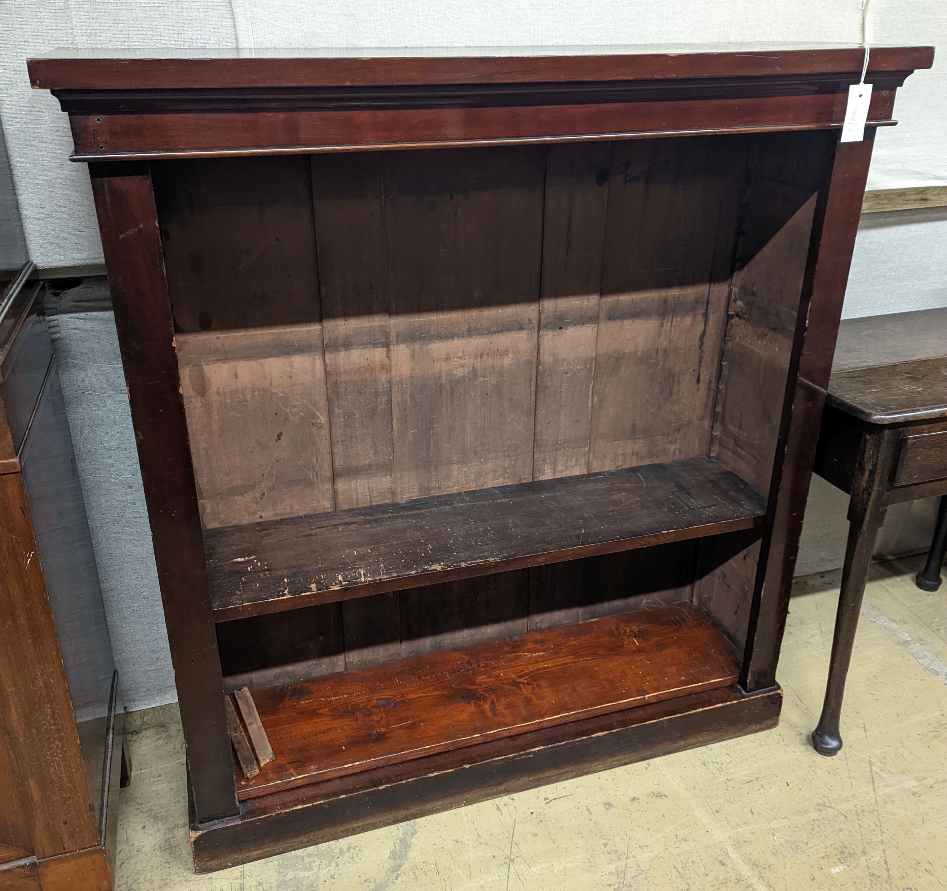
What's the real length of the wooden plank on floor at column 488, row 694, longest dimension? Use a full sentence.
Answer:
Judging from the image, the wooden plank on floor at column 488, row 694 is about 2.6 feet long.
Width across the dark wooden cabinet at column 467, row 398, please. Use a full sentence.
Answer:
The dark wooden cabinet at column 467, row 398 measures 4.1 feet across.
Estimate the distance between the camera and the white price tag at column 856, row 113. Use a full sentence.
Answer:
Along the camera's viewing axis, the white price tag at column 856, row 113 is 5.7 feet out.
